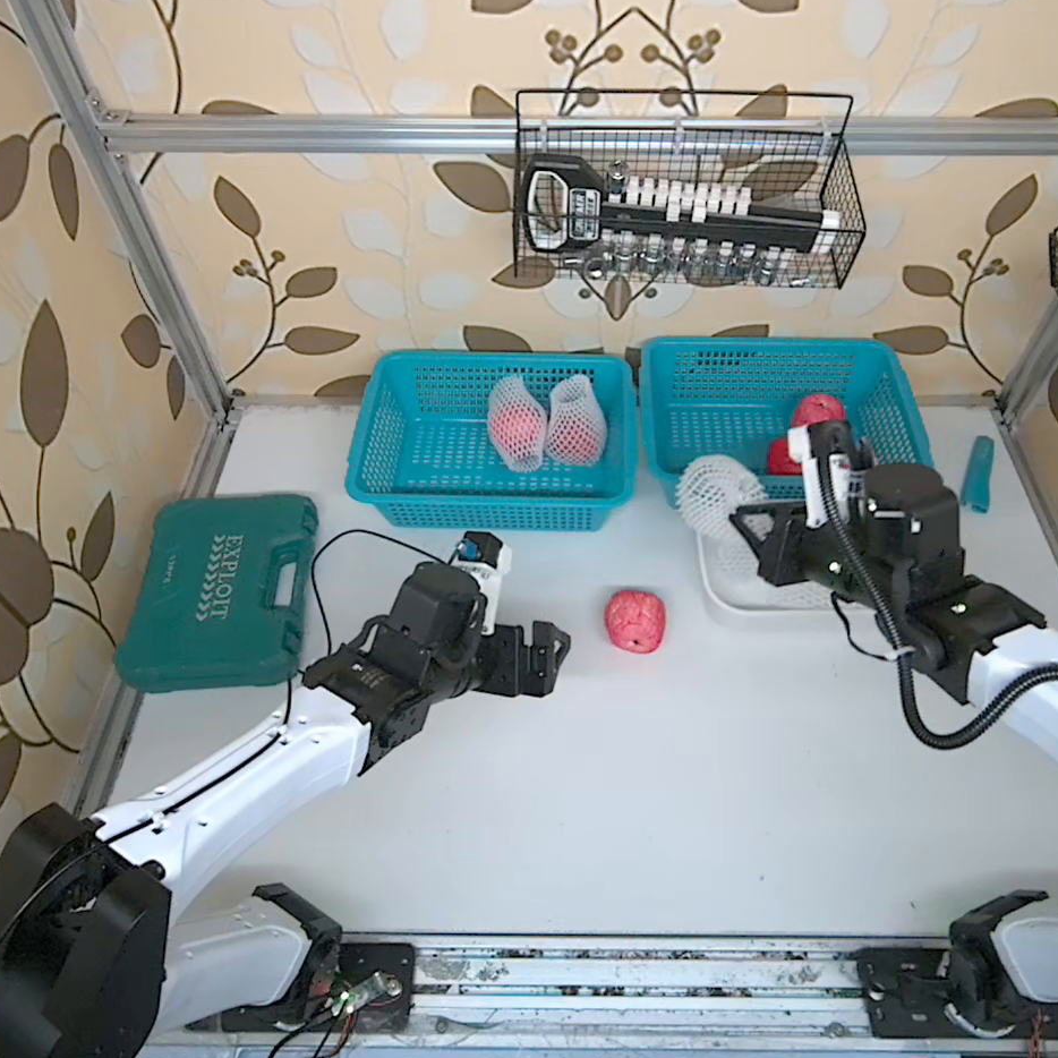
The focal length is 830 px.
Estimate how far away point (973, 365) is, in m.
1.223
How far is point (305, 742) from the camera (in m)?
0.550
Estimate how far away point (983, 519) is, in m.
1.090
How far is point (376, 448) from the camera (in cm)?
108.4
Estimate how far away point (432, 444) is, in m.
1.184
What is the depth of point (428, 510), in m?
1.027
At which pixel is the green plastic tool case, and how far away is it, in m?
(222, 597), 0.965 m
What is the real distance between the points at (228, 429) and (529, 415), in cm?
46.2
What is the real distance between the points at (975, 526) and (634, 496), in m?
0.458
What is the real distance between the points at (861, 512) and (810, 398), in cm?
53.1
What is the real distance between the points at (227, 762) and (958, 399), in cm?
113.6
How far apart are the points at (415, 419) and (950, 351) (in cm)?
77.6
